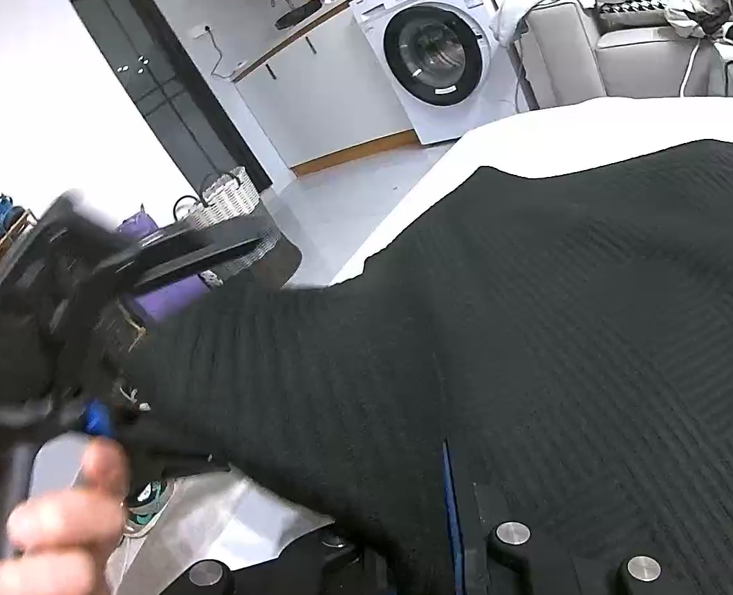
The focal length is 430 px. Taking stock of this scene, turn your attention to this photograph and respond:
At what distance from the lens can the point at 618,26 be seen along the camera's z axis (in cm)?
119.9

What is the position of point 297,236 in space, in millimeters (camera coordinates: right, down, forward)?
(-368, -326, 2234)

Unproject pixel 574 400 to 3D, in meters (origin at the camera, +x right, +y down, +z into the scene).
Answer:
(0.093, 0.045, 0.170)

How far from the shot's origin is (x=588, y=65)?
1.256m

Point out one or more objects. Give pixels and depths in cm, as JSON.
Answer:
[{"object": "washing machine", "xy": [435, 60], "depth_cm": 186.8}]

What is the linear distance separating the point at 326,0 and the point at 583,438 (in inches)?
113.76

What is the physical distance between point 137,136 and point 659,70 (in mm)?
2312

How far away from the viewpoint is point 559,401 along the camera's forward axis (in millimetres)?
173

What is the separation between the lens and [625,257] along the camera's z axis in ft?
0.714

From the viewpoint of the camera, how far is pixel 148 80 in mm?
2690

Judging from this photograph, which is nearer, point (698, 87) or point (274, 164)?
point (698, 87)

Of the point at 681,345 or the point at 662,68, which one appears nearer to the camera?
the point at 681,345

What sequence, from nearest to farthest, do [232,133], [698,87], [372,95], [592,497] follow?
1. [592,497]
2. [698,87]
3. [372,95]
4. [232,133]

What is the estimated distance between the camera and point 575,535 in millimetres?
124

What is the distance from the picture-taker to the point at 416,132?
225.3cm

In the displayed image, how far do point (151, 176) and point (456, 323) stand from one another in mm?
2167

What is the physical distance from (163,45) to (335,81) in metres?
1.618

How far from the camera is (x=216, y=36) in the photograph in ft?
9.500
